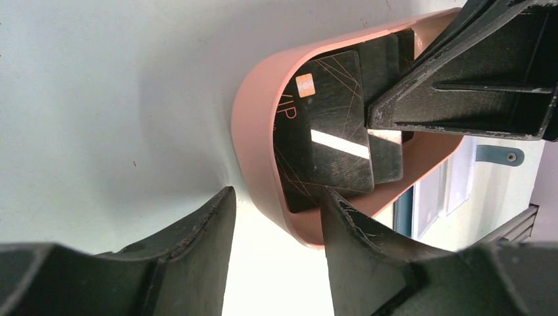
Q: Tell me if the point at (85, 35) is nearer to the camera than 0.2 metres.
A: Yes
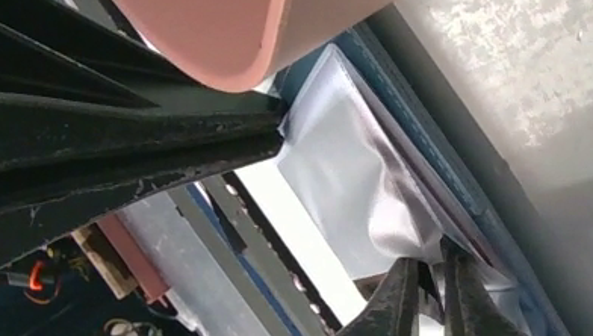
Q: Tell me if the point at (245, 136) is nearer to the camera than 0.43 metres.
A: Yes
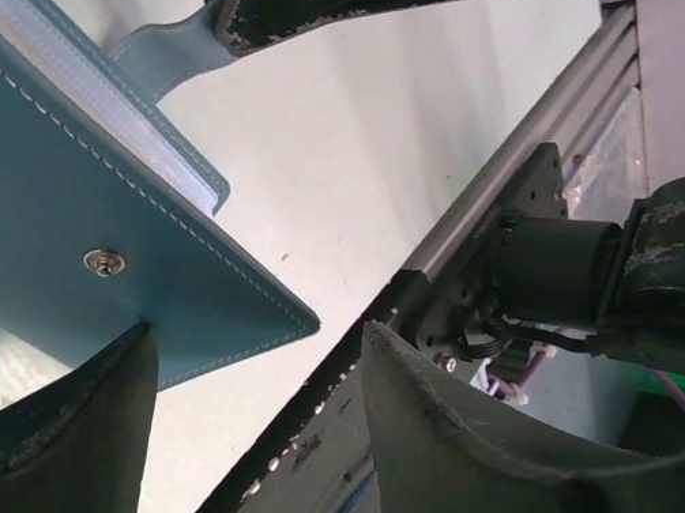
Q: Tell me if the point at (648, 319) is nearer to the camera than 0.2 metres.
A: No
